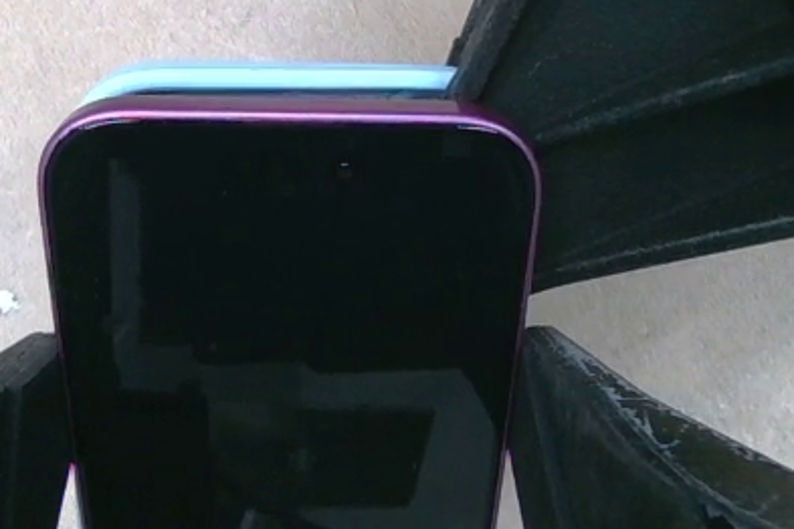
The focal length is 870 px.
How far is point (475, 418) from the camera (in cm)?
13.1
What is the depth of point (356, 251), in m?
0.122
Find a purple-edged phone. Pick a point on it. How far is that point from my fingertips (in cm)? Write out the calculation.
Where the fingertips would meet: pixel (298, 349), depth ≈ 14.8 cm
Purple-edged phone: pixel (291, 235), depth ≈ 12.1 cm
Ahead = object depth − fingertip depth = 12.1 − 14.8 = -2.7 cm
Right of the fingertips ≈ 0.0 cm
Down from the fingertips ≈ -2.0 cm
Straight-line distance = √(ahead² + right² + down²) = √((-2.7)² + 0.0² + (-2.0)²) = 3.4 cm
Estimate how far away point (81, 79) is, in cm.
21.7
